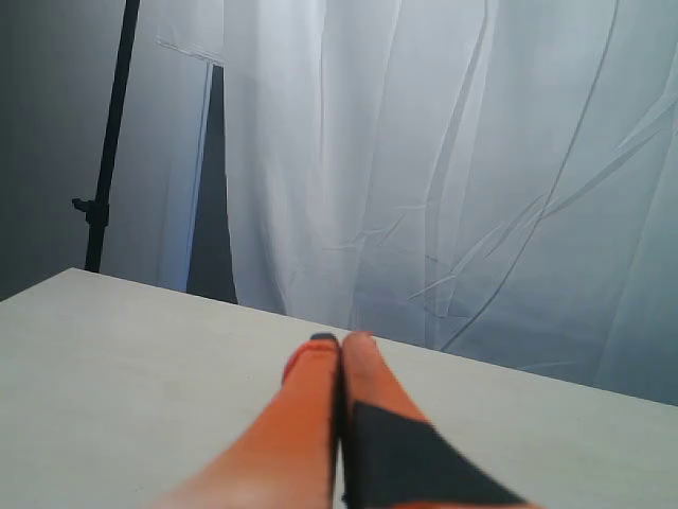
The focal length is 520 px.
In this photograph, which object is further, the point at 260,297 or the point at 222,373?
the point at 260,297

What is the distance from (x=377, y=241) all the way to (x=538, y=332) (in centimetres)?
31.8

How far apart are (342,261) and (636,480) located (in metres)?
0.52

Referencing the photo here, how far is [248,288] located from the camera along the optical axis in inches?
39.46

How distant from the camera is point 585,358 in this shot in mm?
896

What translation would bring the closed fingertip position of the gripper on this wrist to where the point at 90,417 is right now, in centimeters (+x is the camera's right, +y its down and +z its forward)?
(-23.0, 14.0, 36.8)

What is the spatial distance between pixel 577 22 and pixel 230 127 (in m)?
0.56

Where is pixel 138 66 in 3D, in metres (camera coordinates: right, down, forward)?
(-0.411, -0.340, 1.085)

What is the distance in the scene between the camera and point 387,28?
2.512 ft

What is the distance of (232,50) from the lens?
34.13 inches

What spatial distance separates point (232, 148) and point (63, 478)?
2.045ft

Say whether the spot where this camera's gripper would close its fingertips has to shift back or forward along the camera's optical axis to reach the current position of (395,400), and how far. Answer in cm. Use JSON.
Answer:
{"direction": "back", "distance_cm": 3.3}

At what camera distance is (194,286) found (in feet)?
3.98

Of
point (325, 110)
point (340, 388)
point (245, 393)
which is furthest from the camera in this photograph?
point (325, 110)

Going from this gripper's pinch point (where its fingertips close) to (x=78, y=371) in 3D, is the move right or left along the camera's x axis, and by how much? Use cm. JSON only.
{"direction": "left", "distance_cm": 27.4}

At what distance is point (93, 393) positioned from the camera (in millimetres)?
523

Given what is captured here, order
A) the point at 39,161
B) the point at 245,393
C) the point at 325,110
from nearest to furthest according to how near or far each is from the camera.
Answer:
1. the point at 245,393
2. the point at 325,110
3. the point at 39,161

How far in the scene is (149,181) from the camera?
1.18 metres

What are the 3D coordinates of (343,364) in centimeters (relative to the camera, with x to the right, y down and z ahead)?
(0.1, 2.6, 10.0)

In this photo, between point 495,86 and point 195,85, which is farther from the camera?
point 195,85

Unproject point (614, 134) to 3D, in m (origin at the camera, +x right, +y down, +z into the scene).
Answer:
(0.409, -0.143, 0.775)

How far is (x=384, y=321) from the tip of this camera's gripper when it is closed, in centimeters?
83.3

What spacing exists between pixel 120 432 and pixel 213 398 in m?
0.10

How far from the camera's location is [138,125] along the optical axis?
1.14 m

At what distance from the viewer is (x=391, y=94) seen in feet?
2.62

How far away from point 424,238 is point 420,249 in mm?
22

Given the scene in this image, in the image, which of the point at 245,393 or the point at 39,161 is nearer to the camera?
the point at 245,393
